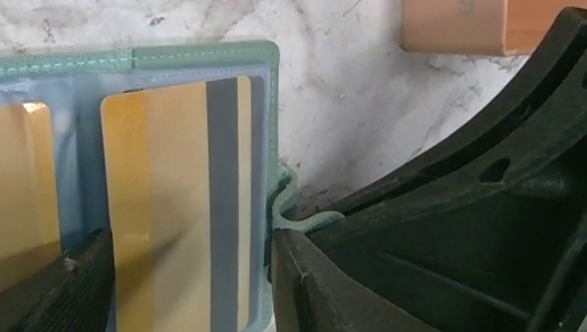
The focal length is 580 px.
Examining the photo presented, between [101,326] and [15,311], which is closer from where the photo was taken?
[15,311]

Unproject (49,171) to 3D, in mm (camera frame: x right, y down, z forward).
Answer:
(-58, 1, 131)

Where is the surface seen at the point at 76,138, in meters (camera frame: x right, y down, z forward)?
(-0.054, -0.007, 0.138)

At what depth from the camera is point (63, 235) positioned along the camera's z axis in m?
0.14

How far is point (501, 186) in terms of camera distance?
0.16m

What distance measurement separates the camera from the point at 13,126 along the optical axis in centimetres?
12.3

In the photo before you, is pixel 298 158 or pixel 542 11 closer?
pixel 298 158

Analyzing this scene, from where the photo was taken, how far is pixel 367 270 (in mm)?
190

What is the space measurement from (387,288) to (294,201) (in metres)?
0.05

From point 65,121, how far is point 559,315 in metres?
0.14

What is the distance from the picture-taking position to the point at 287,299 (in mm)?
117

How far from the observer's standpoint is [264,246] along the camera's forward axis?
202 millimetres

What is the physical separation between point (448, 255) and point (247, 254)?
0.207 feet

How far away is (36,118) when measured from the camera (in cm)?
12.7

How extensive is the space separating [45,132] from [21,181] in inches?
0.50

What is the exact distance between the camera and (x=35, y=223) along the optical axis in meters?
0.13

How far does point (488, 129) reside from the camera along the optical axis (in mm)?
182

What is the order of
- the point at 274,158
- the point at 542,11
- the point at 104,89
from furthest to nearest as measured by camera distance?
the point at 542,11
the point at 274,158
the point at 104,89

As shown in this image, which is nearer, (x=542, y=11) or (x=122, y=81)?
(x=122, y=81)

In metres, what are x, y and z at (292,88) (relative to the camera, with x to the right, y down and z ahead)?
(-0.001, -0.027, 0.205)

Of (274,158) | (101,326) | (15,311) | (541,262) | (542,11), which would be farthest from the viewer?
(542,11)

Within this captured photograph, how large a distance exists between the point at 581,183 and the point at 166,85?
110mm
